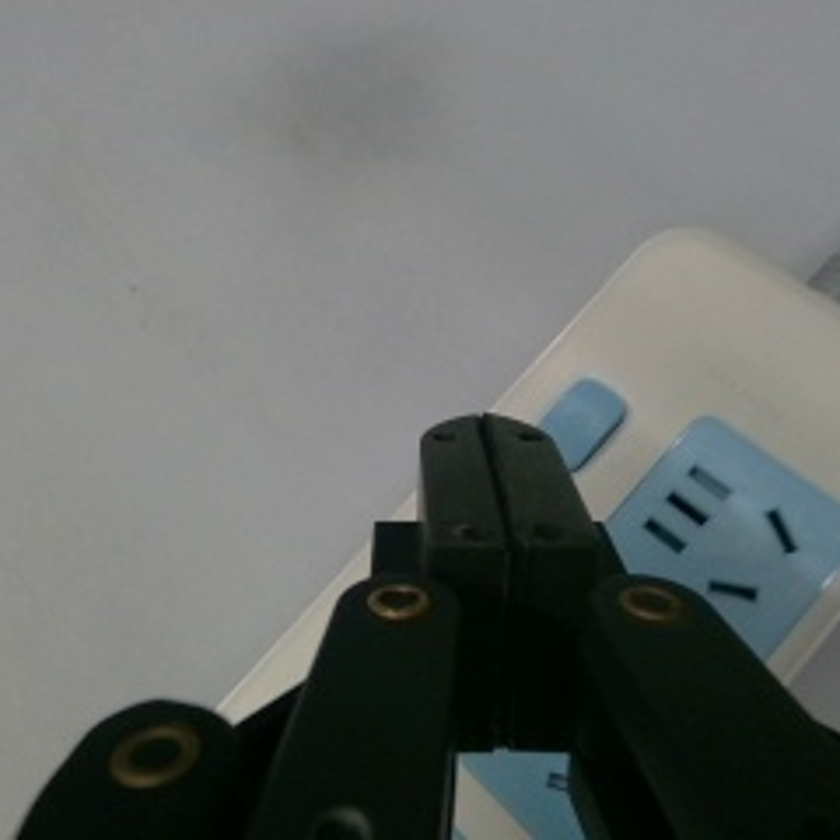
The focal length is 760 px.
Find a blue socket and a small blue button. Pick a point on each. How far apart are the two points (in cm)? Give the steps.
Blue socket: at (733, 523), depth ≈ 13.2 cm
Small blue button: at (589, 421), depth ≈ 14.3 cm
Gap across the image ≈ 2.9 cm
Depth gap = 14.3 − 13.2 = 1.1 cm
Distance = √(gap across the image² + depth gap²) = √(2.9² + 1.1²) = 3.1 cm
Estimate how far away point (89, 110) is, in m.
0.24
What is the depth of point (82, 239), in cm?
22.3
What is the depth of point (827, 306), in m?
0.14
